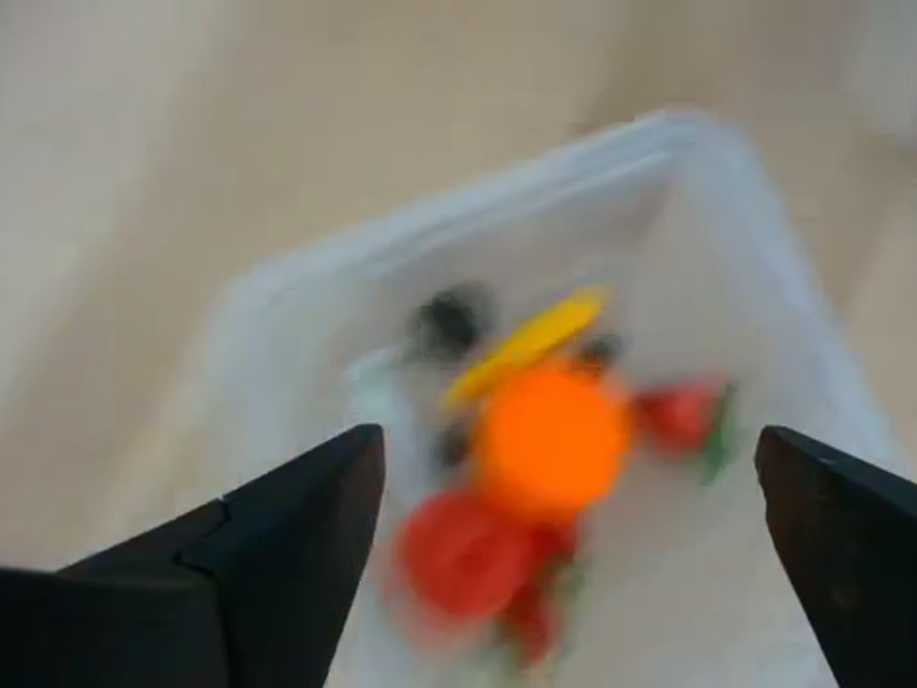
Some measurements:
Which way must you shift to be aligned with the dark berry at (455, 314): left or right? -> Left.
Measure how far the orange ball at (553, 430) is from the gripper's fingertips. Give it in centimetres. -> About 8.5 cm.
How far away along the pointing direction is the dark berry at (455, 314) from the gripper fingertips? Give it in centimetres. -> About 11.5 cm.
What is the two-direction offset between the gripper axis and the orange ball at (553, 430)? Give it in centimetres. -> Right by 0.1 cm / down by 3.5 cm.
